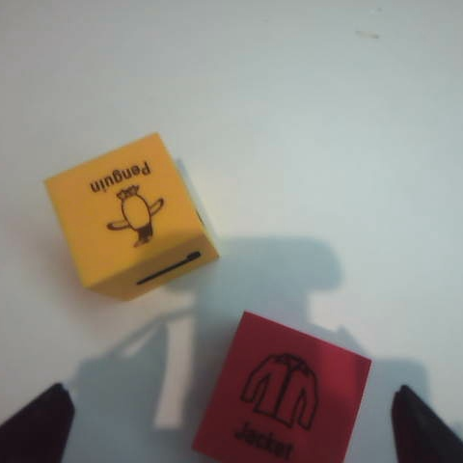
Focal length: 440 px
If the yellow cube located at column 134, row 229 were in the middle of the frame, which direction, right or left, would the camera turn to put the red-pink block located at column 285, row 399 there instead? right
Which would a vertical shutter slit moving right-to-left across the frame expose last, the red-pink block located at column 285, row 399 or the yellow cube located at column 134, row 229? the yellow cube
